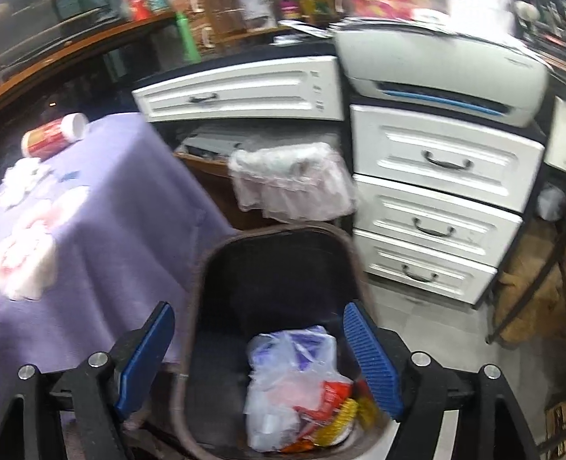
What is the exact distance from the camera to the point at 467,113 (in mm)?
404

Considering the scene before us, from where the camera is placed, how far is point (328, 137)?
666mm

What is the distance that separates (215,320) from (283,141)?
1.837 ft

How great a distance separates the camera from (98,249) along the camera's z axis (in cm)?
21.1

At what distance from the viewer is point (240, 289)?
427 mm

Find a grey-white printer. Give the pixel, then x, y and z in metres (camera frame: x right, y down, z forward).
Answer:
[437,69], at (0.272, -0.272, 0.356)

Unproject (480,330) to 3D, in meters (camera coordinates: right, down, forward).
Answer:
(0.653, 0.320, 0.676)

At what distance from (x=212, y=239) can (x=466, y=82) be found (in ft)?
1.72

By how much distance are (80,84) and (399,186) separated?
2326mm

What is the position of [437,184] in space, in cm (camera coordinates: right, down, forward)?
(35.0, -10.2, 54.1)

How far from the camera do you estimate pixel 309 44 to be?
484 millimetres

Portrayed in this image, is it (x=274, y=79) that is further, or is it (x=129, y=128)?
(x=274, y=79)

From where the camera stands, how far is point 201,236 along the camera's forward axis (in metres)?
0.43

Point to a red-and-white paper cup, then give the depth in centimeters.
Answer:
(54, 134), 38.7 centimeters

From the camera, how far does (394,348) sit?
0.272ft

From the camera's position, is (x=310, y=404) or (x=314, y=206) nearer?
(x=310, y=404)

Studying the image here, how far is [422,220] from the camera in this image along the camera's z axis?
2.022 ft

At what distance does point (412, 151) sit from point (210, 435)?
0.61 meters

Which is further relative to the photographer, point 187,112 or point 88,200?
point 187,112
